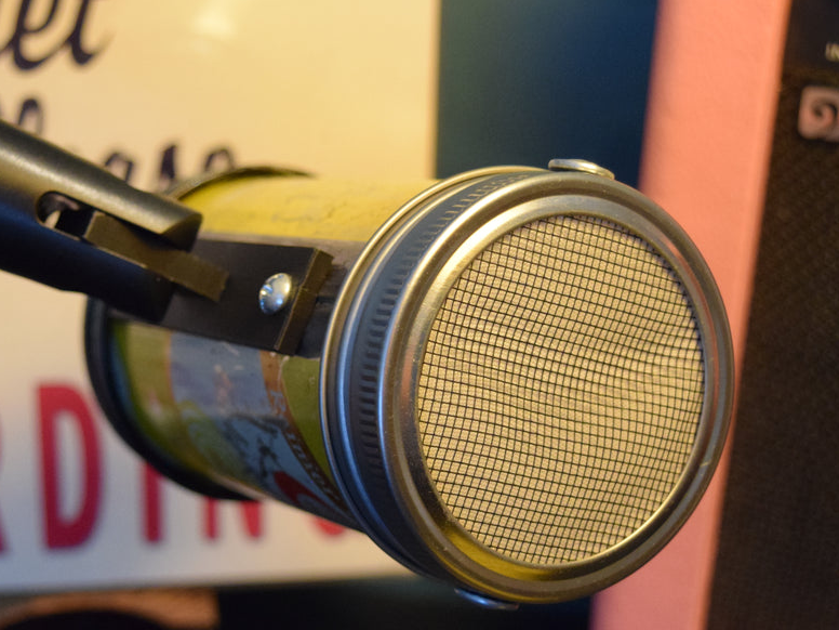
Query: Before I do anything, I need to know how wide the beer can microphone is. [cm] Tell me briefly.
Result: Probably around 6.9 centimeters.
Query: Before I do anything, I need to know how wide the mesh grille is. [cm] Tell me briefly.
Result: Probably around 5.9 centimeters.
Query: what's the real distance the mesh grille at (x=560, y=391) to the beer can microphone at (x=452, y=376)
[cm] Tell me briefly.
Result: The distance is about 2.2 centimeters.
